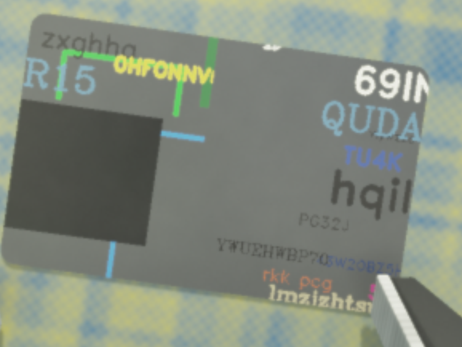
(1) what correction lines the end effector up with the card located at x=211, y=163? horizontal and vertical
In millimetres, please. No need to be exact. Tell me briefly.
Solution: That's 6 millimeters to the right and 23 millimeters up.
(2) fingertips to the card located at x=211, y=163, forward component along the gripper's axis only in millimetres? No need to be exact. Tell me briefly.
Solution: 16 millimeters forward.
